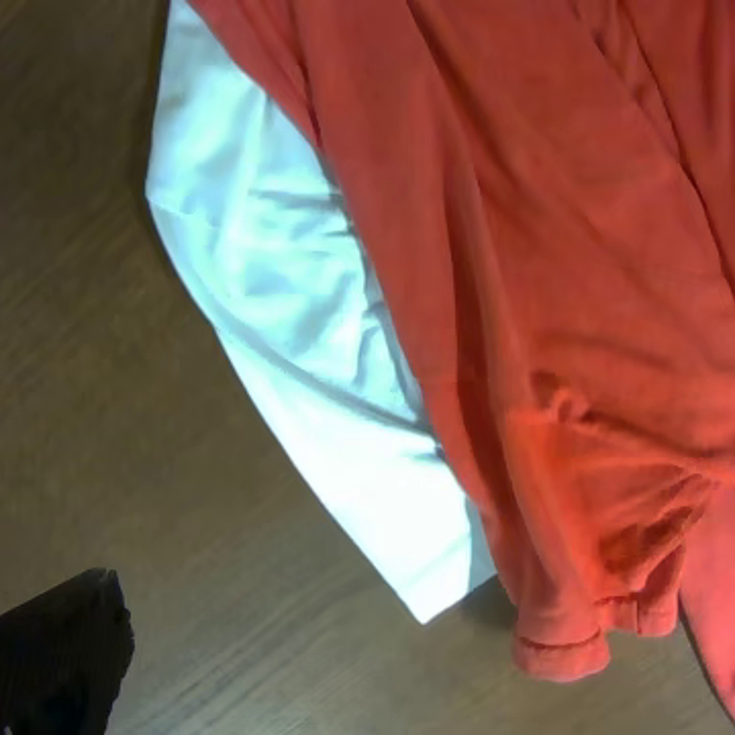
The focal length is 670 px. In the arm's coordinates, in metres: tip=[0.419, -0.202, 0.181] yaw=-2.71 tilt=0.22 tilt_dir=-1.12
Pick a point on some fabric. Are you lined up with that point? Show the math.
Fabric: pixel (262, 243)
Where the gripper would land: (439, 366)
Offset right in the picture ~ -0.071 m
Offset up in the picture ~ 0.047 m
Picture right, in the arm's axes = (cos(yaw), sin(yaw)) = (cos(-2.71), sin(-2.71)) = (-0.908, -0.418)
Picture up, in the arm's axes = (-sin(yaw), cos(yaw)) = (0.418, -0.908)
Move = offset right * picture right + offset up * picture up = -0.071 * (-0.908, -0.418) + 0.047 * (0.418, -0.908) = (0.084, -0.013) m
New position = tip + move = (0.419, -0.202) + (0.084, -0.013) = (0.503, -0.215) m
Length of the move = sqrt(0.084**2 + (-0.013)**2) = 0.085 m
Lined up (within 0.02 m)? 0.085 >= 0.02, so no
